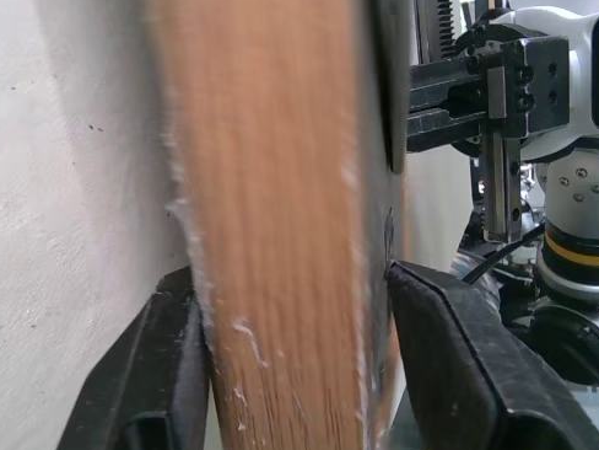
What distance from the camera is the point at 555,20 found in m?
0.220

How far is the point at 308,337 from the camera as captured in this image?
2.94 inches

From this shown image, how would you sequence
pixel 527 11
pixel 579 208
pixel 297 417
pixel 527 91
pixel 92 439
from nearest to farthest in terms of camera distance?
1. pixel 92 439
2. pixel 297 417
3. pixel 527 91
4. pixel 527 11
5. pixel 579 208

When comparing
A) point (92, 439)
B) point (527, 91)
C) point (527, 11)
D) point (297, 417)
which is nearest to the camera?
point (92, 439)

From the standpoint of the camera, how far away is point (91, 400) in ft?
0.208

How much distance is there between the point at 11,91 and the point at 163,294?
0.151ft

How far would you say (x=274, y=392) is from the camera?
0.078 metres

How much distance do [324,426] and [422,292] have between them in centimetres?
2.8

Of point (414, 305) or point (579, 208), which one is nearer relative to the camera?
point (414, 305)

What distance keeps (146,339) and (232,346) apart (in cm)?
1.4

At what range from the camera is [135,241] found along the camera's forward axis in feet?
0.356

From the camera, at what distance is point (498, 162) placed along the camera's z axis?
19.9 cm

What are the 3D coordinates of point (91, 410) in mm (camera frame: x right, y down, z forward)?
(-28, 25, 62)

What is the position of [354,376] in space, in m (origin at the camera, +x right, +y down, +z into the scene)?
(0.008, 0.024, 0.075)

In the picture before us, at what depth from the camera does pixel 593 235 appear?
306mm

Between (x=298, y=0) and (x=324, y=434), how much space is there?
66 mm

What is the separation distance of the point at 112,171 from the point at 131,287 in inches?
1.02

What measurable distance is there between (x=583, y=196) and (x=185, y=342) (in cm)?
28.7

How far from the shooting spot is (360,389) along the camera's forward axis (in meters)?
0.076

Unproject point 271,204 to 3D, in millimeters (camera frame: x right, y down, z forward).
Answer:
(-4, -3, 70)

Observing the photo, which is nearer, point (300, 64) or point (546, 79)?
point (300, 64)

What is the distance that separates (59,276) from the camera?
9.0 cm

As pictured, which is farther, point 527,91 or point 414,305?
point 527,91
